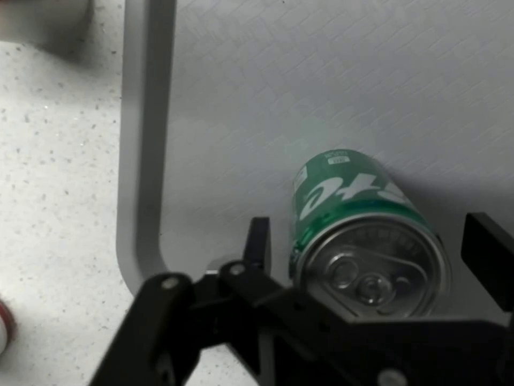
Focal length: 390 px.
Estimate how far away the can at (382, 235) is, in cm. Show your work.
True size ≈ 5.0 cm
Edges: (293, 235), (437, 235)
Size in pixels = 437 - 293 = 144 px
Distance = focal length × true size / size in pixels = 390 × 5.0 / 144 = 13.5 cm
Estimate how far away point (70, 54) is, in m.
0.212
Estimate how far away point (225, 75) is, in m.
0.213
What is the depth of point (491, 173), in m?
0.229
